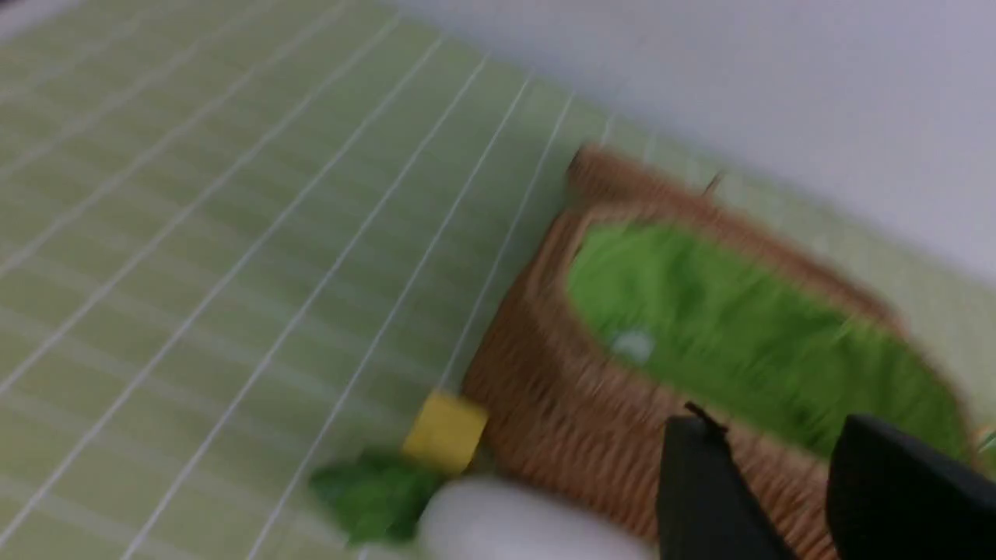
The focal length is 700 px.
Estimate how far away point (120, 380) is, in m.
0.355
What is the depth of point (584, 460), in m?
0.363
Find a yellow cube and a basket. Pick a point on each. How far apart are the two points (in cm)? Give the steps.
Yellow cube: at (444, 436), depth ≈ 36.2 cm
Basket: at (579, 413), depth ≈ 33.7 cm
Difference in the image plane ≈ 6.8 cm
Depth difference = 36.2 − 33.7 = 2.5 cm
Distance = √(difference in the image plane² + depth difference²) = √(6.8² + 2.5²) = 7.2 cm
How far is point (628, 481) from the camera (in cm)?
36.5
